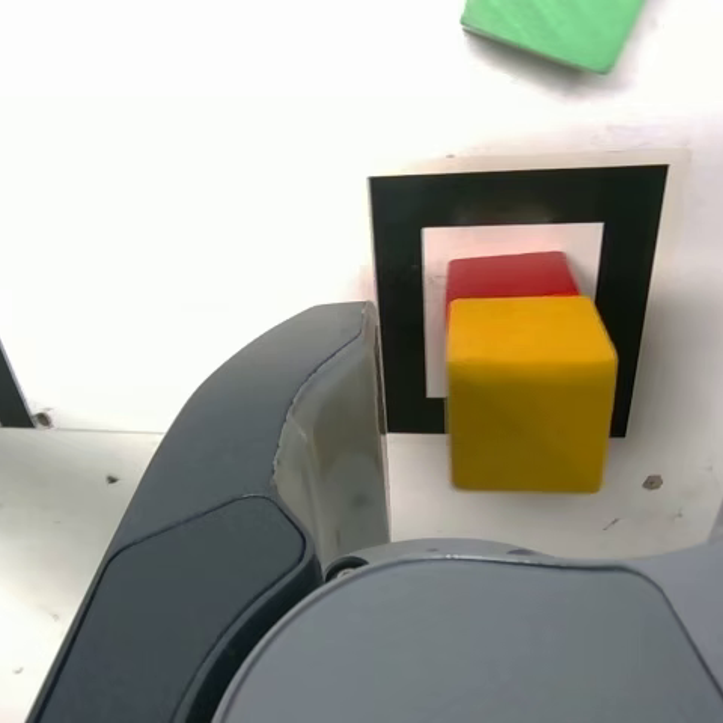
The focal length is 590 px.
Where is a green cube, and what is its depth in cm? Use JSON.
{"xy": [553, 26], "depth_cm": 14.0}
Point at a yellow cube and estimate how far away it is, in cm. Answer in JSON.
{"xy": [527, 392], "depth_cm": 14.6}
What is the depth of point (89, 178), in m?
0.22
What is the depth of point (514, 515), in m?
0.26
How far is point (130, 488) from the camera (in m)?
0.29
